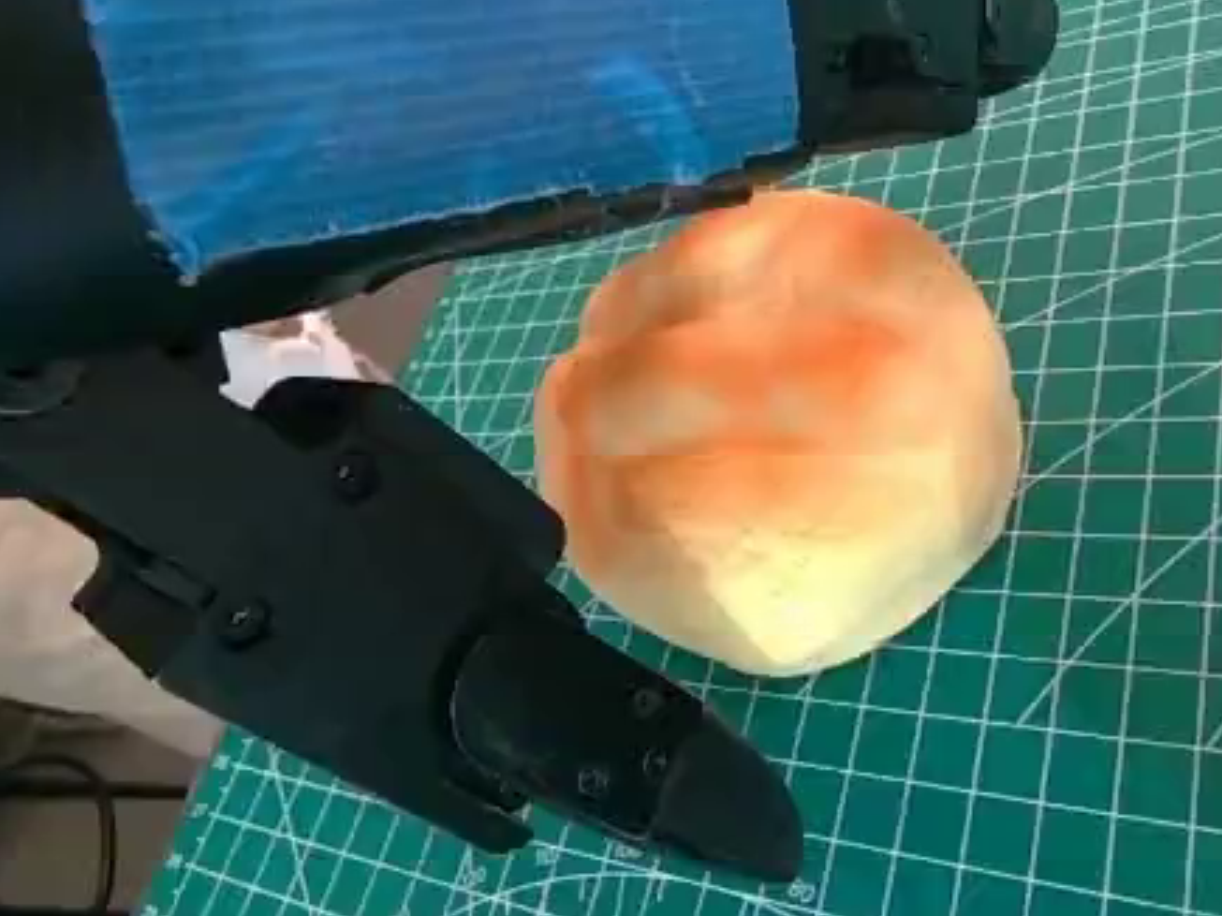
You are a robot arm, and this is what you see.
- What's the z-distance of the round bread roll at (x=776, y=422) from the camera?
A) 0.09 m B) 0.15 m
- B) 0.15 m
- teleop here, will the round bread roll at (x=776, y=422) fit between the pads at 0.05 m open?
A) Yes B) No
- B) No
